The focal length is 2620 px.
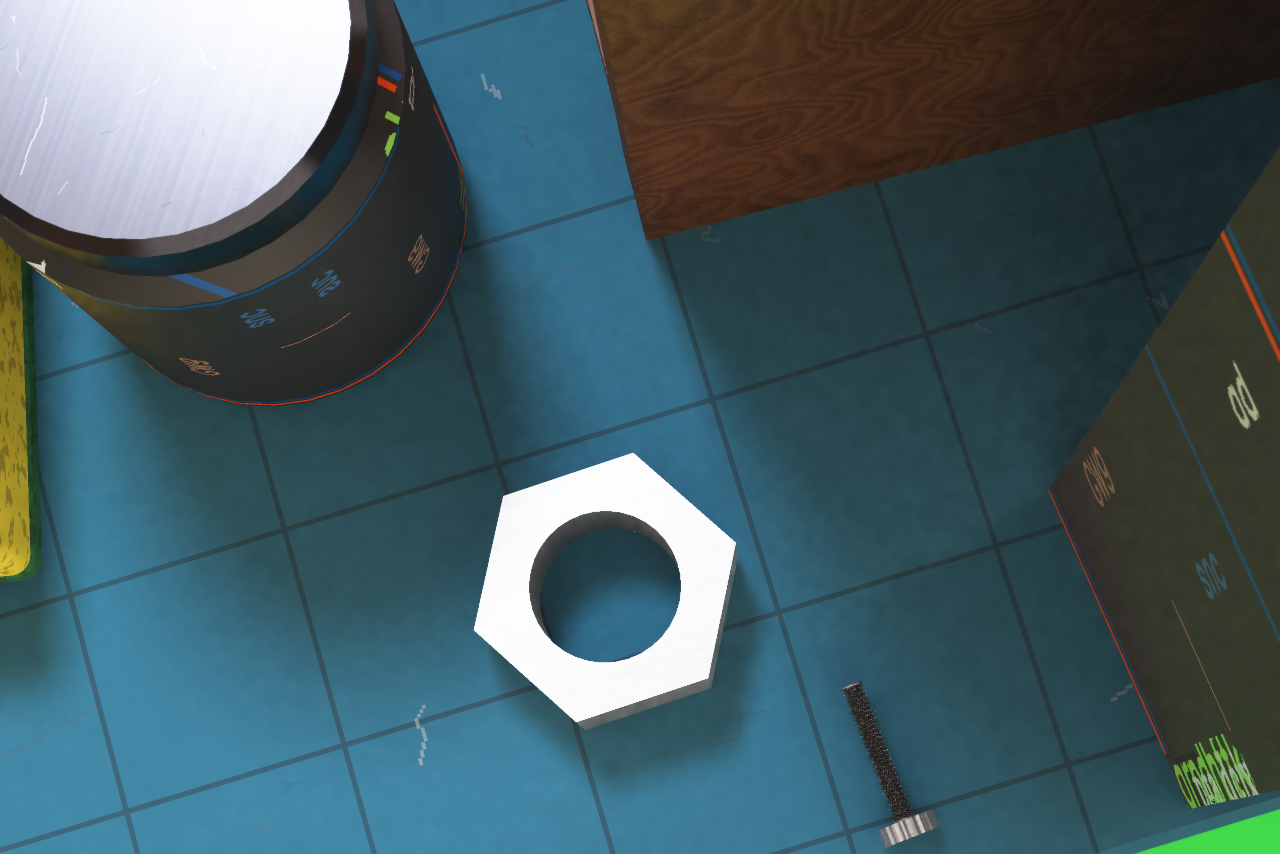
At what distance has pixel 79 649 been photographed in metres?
0.44

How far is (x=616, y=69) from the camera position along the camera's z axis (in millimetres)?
359

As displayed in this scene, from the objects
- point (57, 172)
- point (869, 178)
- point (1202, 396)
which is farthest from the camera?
point (869, 178)

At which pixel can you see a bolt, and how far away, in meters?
(886, 773), 0.428 meters

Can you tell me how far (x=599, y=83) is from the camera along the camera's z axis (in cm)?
45.7

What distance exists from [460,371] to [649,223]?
4.2cm

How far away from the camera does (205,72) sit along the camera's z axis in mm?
353

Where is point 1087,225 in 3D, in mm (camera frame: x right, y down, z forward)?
(77, -35, 448)

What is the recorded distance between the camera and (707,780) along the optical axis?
435 mm

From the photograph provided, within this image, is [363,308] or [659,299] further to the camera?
[659,299]

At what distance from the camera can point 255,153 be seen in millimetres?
351

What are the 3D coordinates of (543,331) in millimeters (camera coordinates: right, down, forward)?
(-17, -16, 450)

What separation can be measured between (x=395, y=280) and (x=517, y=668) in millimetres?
65

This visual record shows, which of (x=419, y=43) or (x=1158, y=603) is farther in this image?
(x=419, y=43)

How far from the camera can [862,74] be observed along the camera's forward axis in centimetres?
38.9

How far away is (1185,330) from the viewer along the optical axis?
0.987 feet

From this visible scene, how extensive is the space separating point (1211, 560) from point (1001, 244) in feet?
0.40

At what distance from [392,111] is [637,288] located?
8.9 cm
